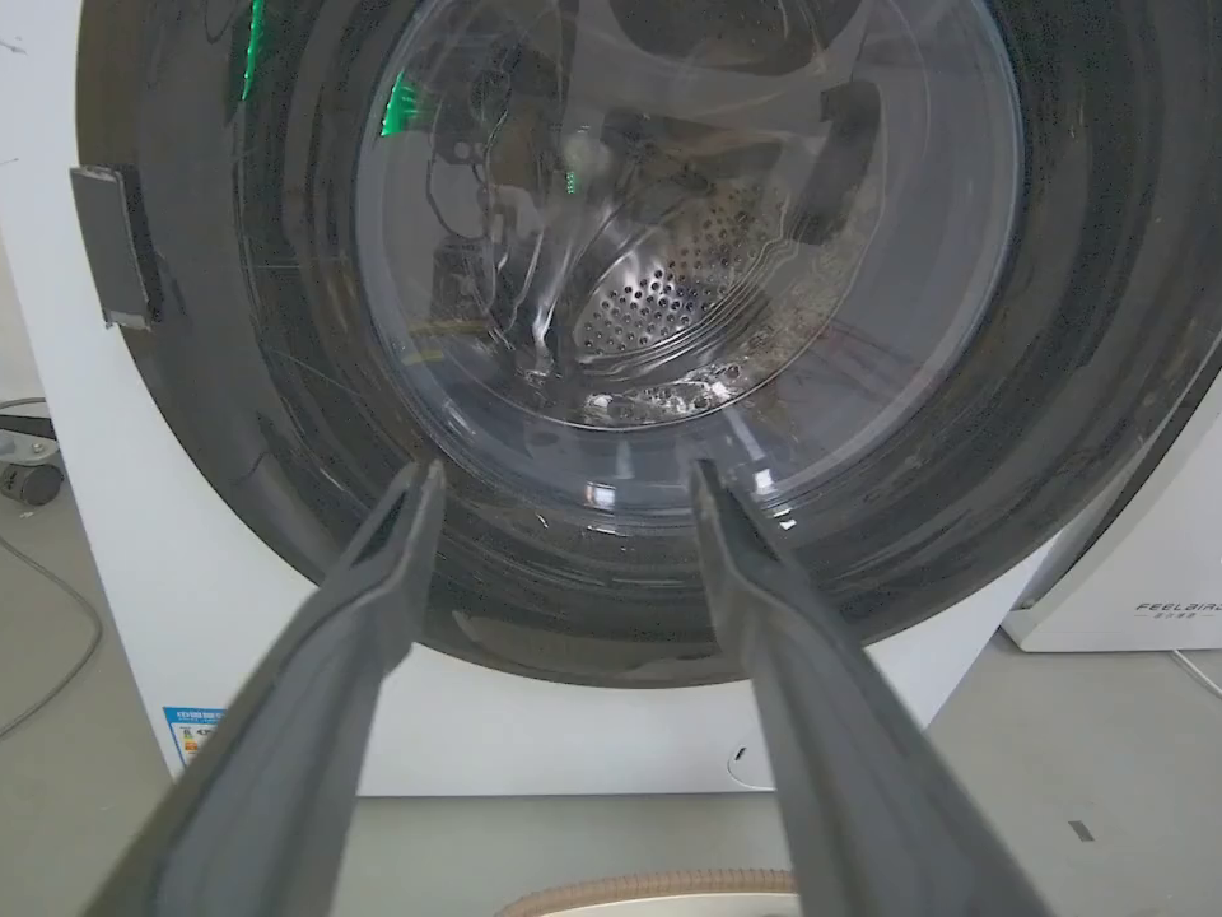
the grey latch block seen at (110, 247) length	0.06 m
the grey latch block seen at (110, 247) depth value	0.23 m
